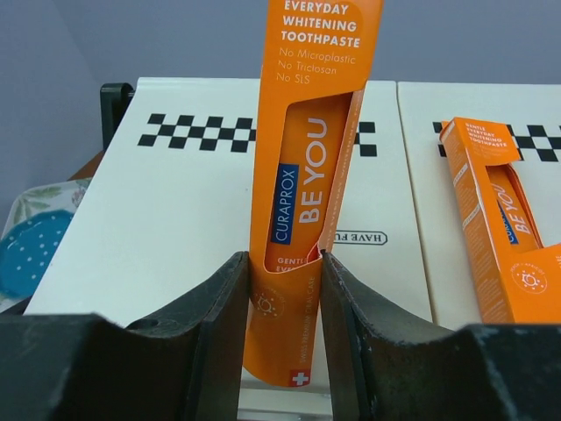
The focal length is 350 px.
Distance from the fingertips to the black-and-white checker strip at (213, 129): 16.2 centimetres.
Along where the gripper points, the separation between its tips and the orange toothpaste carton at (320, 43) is 2.3 centimetres.
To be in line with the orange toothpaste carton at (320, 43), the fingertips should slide 1.1 centimetres right.
